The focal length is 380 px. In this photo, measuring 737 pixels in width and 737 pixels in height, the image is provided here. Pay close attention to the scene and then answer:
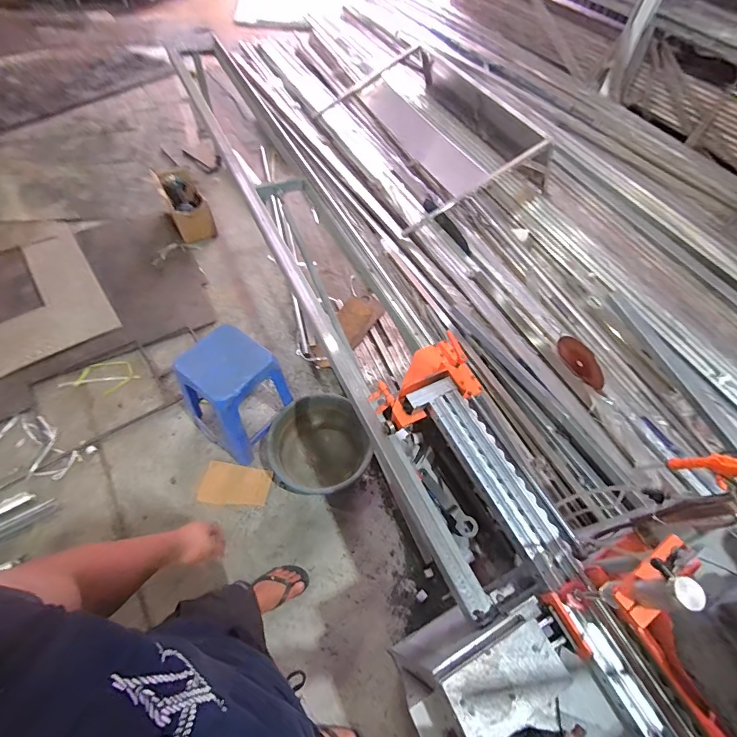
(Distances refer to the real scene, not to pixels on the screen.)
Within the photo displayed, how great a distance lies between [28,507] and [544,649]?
1841 mm

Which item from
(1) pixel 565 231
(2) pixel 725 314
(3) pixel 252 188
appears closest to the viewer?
(3) pixel 252 188

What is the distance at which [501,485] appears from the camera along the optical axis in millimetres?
809

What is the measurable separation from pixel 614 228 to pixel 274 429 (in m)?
2.196

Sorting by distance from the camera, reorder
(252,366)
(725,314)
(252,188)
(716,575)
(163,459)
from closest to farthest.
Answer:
(716,575) < (252,366) < (252,188) < (163,459) < (725,314)

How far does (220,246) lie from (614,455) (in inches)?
86.97

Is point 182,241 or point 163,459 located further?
point 182,241

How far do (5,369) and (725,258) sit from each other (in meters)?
3.747

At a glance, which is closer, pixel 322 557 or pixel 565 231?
pixel 322 557

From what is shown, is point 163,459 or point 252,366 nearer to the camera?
point 252,366

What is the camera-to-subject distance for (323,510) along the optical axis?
57.59 inches

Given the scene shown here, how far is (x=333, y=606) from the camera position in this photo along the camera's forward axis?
1335 mm

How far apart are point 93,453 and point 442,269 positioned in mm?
1842

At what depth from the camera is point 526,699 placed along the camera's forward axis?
2.082 feet

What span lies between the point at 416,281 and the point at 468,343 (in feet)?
1.517

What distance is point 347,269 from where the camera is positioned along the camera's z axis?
217.3 centimetres

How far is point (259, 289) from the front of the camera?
2.078 m

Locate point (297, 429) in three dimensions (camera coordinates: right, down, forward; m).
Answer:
(-0.300, 0.259, 1.616)

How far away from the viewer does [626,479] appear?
139.2 cm

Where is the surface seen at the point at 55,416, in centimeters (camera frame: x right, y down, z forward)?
(-137.1, 21.0, 166.6)

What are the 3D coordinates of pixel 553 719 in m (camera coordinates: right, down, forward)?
(0.311, 0.590, 0.638)

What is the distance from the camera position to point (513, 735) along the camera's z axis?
0.618m

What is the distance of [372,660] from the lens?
1265 millimetres
